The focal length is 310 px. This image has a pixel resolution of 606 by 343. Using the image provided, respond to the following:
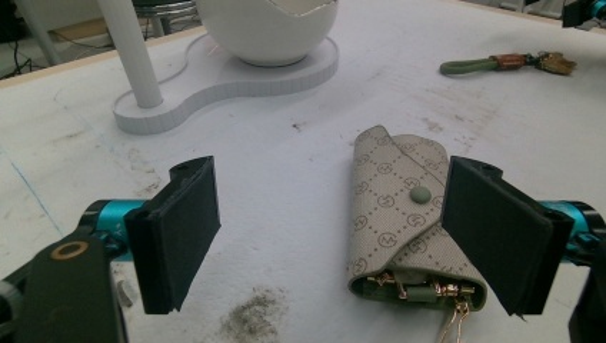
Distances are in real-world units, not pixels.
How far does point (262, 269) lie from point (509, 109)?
0.900 feet

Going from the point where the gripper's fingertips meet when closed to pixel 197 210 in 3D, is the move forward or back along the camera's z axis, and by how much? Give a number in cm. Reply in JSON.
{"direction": "back", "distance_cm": 2.4}

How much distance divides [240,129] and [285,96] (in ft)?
0.217

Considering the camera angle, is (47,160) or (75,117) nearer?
(47,160)

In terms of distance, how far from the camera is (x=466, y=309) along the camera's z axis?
13.9cm

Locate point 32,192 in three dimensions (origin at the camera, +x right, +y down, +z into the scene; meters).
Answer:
(-0.174, 0.013, 0.197)

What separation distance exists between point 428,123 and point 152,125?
0.229 meters

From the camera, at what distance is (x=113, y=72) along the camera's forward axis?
327 mm

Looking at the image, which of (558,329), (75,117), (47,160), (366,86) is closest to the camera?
(558,329)

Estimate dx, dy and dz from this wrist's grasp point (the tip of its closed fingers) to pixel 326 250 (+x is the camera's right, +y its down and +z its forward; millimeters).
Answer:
(3, 36, 58)

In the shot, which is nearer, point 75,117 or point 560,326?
point 560,326

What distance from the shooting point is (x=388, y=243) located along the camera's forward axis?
0.467ft

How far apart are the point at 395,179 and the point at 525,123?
18.4cm

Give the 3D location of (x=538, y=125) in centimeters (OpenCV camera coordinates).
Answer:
(20.8, -4.1, 27.2)

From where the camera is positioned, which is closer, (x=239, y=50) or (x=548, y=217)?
(x=548, y=217)

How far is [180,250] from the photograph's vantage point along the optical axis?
0.079m

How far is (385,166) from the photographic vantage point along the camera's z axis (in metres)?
0.180

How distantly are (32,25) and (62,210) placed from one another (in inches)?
65.92

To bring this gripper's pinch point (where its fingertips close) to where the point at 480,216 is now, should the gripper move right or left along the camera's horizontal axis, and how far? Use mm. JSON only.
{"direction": "right", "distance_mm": 39}

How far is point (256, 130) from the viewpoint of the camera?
25.3 cm

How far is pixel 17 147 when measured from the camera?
231mm

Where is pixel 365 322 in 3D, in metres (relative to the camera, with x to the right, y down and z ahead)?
(0.029, 0.070, 0.143)

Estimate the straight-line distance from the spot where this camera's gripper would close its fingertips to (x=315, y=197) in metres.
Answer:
0.086

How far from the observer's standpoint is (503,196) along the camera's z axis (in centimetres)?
7.5

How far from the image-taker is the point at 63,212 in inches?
7.32

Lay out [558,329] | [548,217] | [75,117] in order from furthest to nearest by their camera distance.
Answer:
[75,117]
[558,329]
[548,217]

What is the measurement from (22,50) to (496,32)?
2298mm
